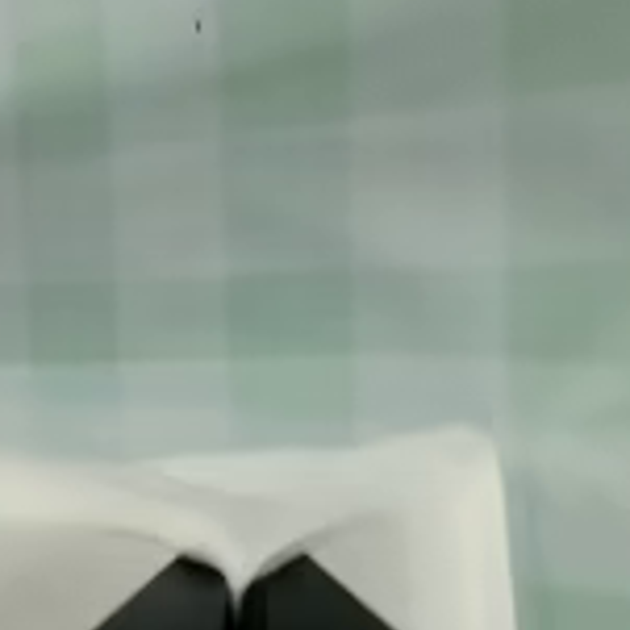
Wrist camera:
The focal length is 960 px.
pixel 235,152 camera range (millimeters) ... 260
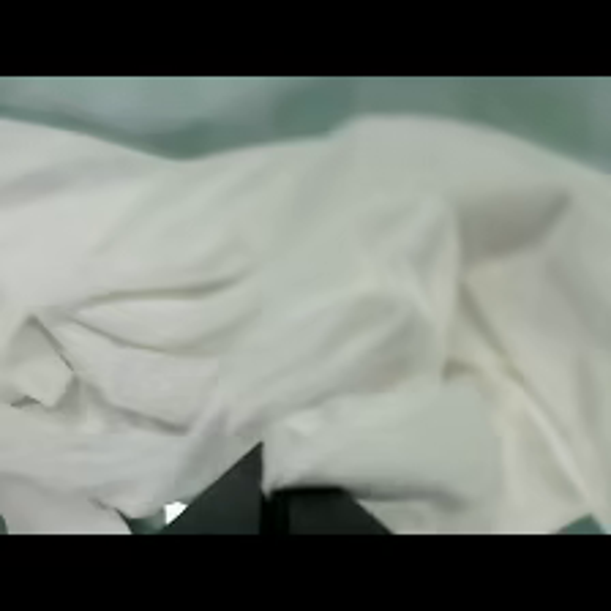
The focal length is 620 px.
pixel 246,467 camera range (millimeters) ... 171
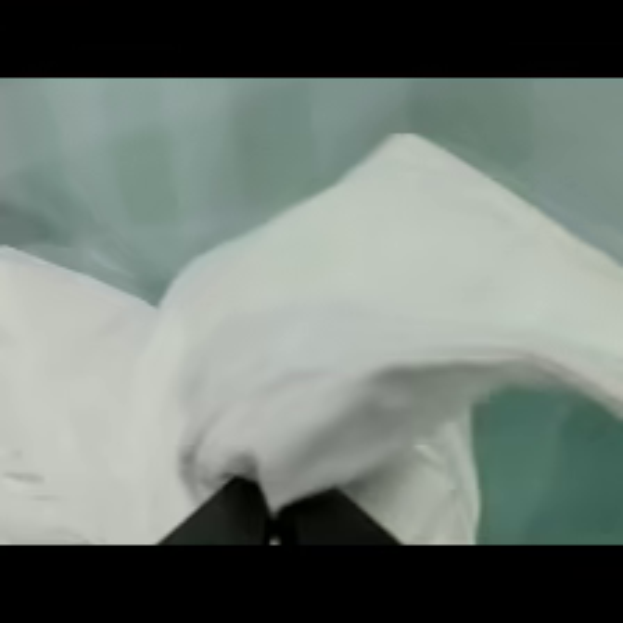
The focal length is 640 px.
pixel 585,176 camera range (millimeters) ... 201
